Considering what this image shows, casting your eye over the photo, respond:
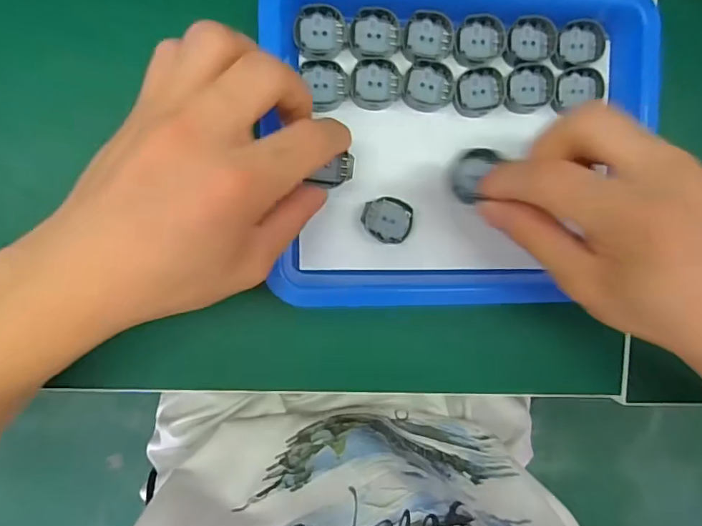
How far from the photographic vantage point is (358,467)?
290 millimetres

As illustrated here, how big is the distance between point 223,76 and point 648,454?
3.714ft

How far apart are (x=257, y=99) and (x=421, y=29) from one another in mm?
127

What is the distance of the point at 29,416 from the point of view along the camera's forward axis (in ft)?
3.188

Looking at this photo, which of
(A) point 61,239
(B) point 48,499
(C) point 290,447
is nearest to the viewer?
(A) point 61,239

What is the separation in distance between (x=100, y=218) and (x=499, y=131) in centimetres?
21.0

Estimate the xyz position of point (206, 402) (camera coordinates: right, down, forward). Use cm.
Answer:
(-10.8, 10.5, 37.1)

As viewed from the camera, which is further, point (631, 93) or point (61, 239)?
point (631, 93)

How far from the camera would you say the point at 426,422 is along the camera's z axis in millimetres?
354

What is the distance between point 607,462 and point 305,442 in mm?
982

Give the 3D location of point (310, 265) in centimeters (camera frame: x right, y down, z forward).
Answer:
(-2.2, 0.1, 27.3)

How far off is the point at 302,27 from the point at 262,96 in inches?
3.78

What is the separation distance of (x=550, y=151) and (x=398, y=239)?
97 mm

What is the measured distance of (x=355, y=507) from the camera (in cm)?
27.1

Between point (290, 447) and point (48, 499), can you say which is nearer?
point (290, 447)

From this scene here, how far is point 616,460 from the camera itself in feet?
3.346

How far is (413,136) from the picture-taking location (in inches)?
10.84

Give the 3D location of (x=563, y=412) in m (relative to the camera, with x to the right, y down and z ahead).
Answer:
(0.494, 0.347, 1.098)

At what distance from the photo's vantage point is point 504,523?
0.297 meters

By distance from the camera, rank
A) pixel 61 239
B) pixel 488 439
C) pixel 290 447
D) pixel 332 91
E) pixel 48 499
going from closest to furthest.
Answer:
pixel 61 239 → pixel 332 91 → pixel 290 447 → pixel 488 439 → pixel 48 499

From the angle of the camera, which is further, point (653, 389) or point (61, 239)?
point (653, 389)

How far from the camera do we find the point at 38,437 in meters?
0.979

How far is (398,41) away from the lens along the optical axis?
26.3cm
